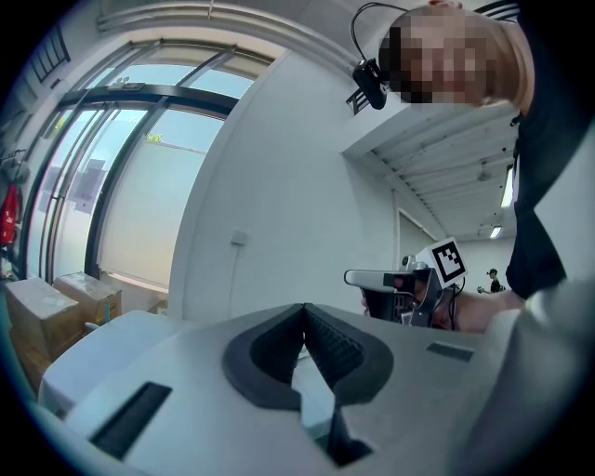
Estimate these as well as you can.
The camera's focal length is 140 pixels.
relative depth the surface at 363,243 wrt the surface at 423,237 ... -55.0in
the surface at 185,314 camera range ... 25.6in
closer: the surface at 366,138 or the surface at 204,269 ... the surface at 204,269
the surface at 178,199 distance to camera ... 36.6in
